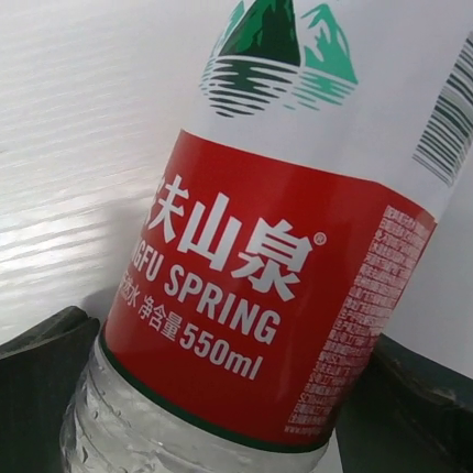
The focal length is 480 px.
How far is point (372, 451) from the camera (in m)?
0.107
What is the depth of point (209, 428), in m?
0.093
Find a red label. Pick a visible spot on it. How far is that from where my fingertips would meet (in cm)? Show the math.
Where the fingertips would meet: pixel (206, 320), depth ≈ 14.9 cm
Red label: pixel (281, 246), depth ≈ 8.6 cm
Forward = object depth − fingertip depth = 8.6 − 14.9 = -6.3 cm
Right of the fingertips ≈ 1.5 cm
Down from the fingertips ≈ -2.1 cm
Distance = √(forward² + right² + down²) = √((-6.3)² + 1.5² + (-2.1)²) = 6.8 cm
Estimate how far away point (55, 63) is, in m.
0.142
